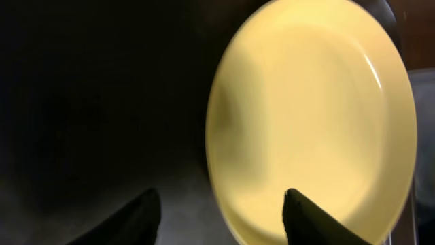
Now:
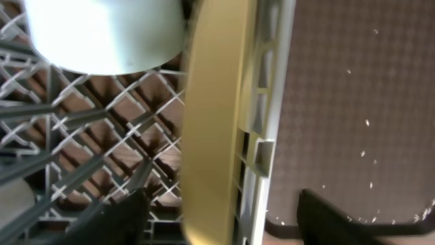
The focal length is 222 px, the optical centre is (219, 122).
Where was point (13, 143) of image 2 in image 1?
out of view
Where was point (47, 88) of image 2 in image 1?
out of view
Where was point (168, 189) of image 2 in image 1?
out of view
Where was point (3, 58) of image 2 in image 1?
out of view
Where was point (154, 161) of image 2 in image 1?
out of view
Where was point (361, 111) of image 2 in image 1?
out of view
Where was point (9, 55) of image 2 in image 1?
out of view
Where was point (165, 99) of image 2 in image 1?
out of view
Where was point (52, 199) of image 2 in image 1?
out of view
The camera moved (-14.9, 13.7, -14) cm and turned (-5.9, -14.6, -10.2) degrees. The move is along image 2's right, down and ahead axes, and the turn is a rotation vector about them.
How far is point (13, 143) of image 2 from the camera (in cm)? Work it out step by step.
Same point in image 1: out of view, so can't triangulate
Depth by eye ≈ 23.0 cm
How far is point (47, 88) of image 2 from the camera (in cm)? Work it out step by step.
Same point in image 1: out of view, so can't triangulate
Depth by eye ≈ 22.7 cm
